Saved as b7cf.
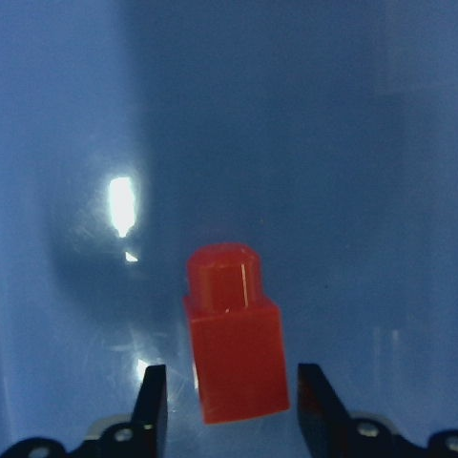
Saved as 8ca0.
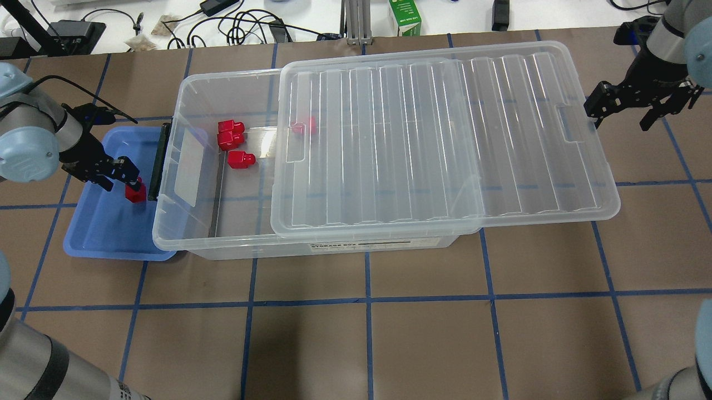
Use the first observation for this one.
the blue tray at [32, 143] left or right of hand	Left.
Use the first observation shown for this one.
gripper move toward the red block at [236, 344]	Right: 2 millimetres / up: 17 millimetres / back: 1 millimetre.
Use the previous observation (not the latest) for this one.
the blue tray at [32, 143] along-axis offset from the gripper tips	21 millimetres.
